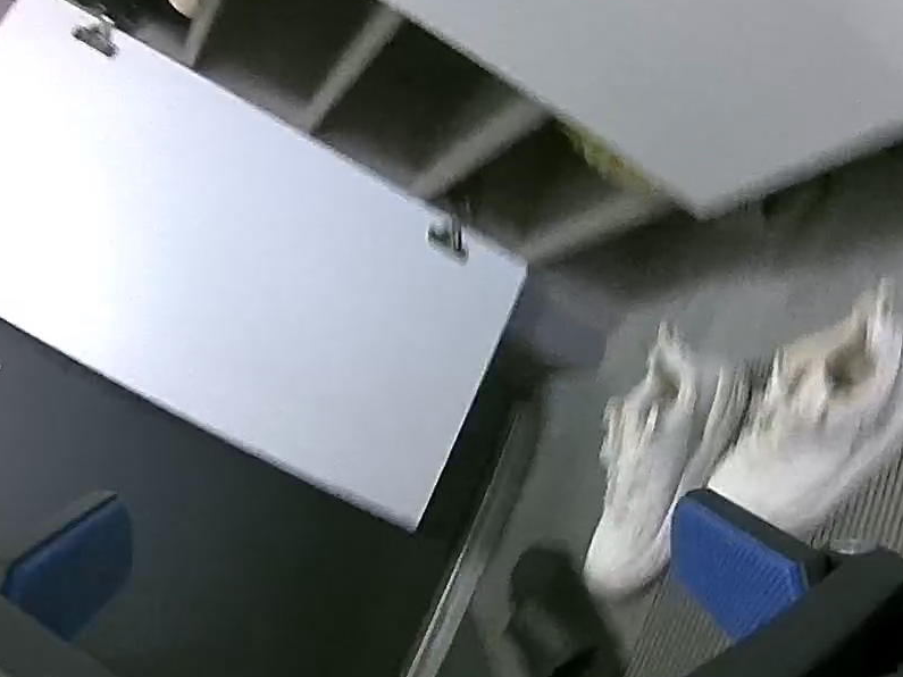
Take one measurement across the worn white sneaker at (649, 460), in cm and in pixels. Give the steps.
Physical size ≈ 26.4 cm
Opposite edges: (585, 581), (704, 358)
Apparent size = √((704 - 585)² + (581 - 358)²) = 253 px
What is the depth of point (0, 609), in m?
0.075
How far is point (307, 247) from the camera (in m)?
1.004
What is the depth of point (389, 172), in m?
1.054
